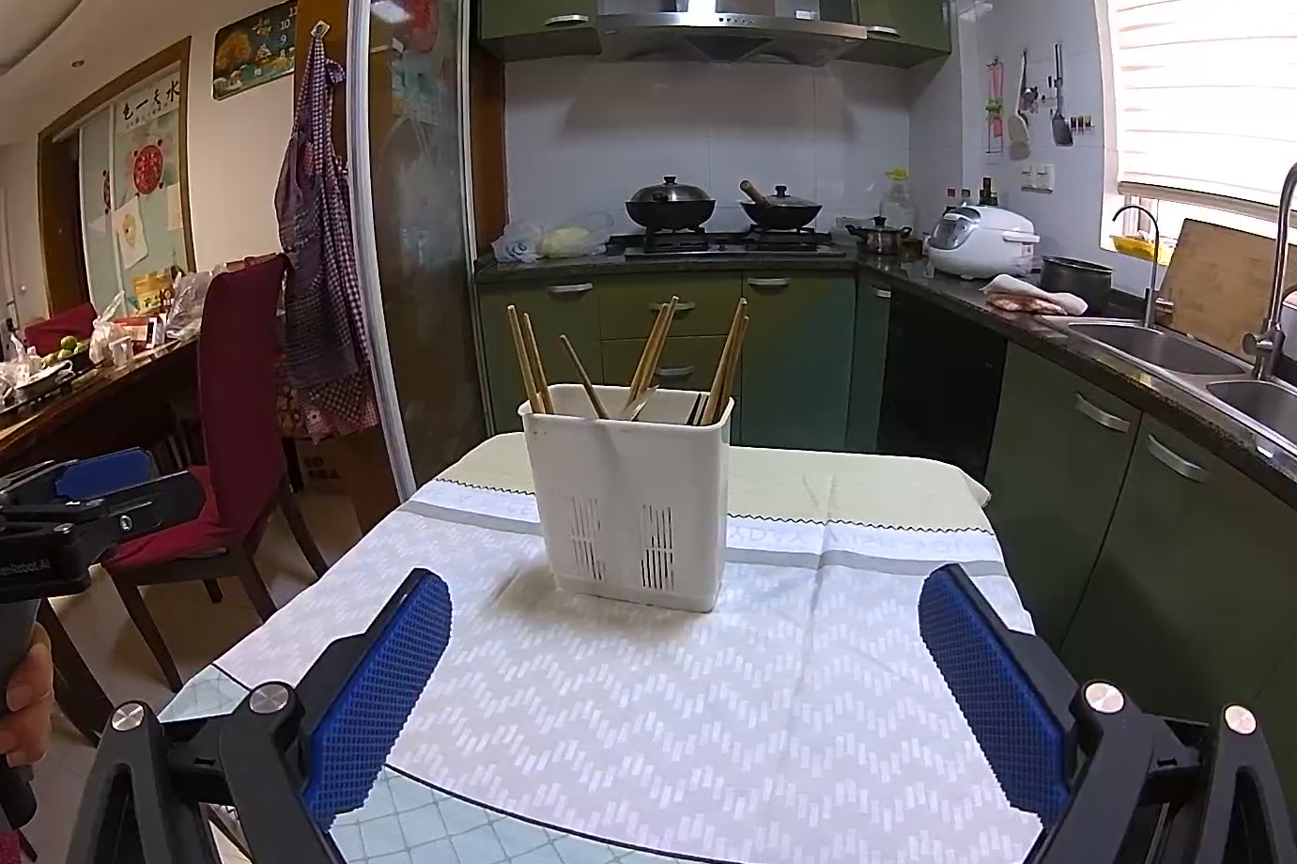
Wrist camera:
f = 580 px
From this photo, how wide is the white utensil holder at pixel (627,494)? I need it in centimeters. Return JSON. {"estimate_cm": 13.8}
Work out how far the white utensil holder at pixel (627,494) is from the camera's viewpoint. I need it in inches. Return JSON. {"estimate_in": 15.4}
